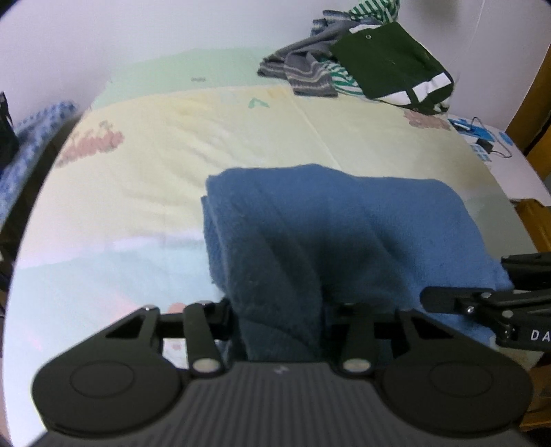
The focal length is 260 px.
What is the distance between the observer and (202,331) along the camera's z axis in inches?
2.96

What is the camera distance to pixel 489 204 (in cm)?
31.7

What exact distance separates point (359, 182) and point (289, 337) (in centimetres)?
10.9

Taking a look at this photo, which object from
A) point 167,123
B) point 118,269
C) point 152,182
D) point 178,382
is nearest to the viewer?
point 178,382

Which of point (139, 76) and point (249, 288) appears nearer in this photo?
point (249, 288)

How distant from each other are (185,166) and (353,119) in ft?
0.91

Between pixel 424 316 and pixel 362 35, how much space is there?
0.58 meters

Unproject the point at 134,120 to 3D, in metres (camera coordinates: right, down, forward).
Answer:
(-0.243, -0.180, 0.344)

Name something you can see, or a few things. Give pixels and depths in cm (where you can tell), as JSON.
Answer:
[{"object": "cable", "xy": [508, 150]}, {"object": "pastel patterned bedsheet", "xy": [207, 144], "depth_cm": 31.8}, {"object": "bed", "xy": [172, 165], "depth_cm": 29.1}, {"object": "thick blue knitted sweater", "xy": [331, 234], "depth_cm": 14.3}]

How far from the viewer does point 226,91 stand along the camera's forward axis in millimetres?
407

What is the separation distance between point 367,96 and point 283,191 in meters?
0.41

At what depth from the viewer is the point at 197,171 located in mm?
289

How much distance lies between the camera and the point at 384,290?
0.14 meters

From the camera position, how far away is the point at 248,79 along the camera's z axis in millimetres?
442

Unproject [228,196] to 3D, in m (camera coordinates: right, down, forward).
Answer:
(-0.031, -0.019, 0.143)

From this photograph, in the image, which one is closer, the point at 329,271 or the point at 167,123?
the point at 329,271

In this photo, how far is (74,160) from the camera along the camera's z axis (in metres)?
0.28

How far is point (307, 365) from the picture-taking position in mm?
60
